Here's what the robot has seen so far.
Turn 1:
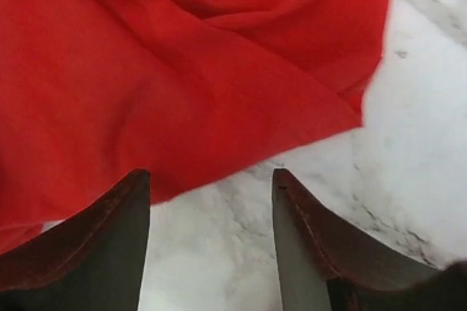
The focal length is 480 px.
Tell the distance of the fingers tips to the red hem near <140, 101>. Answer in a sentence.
From the fingertips, the distance to the red hem near <140, 101> comes to 4.5 centimeters.

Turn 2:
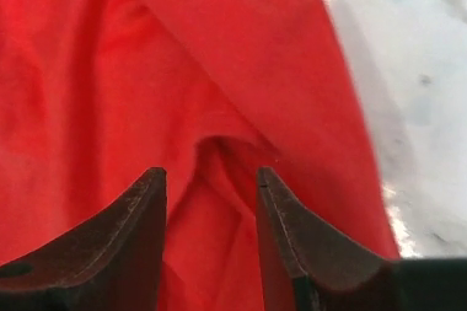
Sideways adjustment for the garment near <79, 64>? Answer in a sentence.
In the left-right direction, the garment near <79, 64> is displaced from the claw by 5.7 centimeters left.

